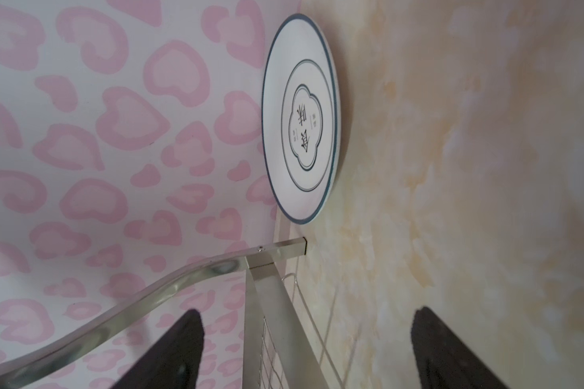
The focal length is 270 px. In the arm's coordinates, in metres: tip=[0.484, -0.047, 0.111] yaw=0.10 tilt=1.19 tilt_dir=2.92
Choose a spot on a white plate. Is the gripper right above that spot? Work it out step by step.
White plate: pixel (300, 90)
Spot straight below the gripper: (483, 266)
Offset right in the picture ≈ -0.203 m
Offset up in the picture ≈ 0.099 m
Picture right, in the arm's axes = (cos(yaw), sin(yaw)) = (cos(0.10), sin(0.10)) = (0.995, 0.100)
Picture up, in the arm's axes = (-sin(yaw), cos(yaw)) = (-0.100, 0.995)
Move = offset right × picture right + offset up × picture up = -0.203 × (0.995, 0.100) + 0.099 × (-0.100, 0.995) = (-0.212, 0.078) m
New position = tip + move = (0.484, -0.047) + (-0.212, 0.078) = (0.272, 0.031) m
Length of the move = √((-0.212)² + 0.078²) = 0.226 m
Lined up (within 0.02 m)? 0.226 ≥ 0.02, so no
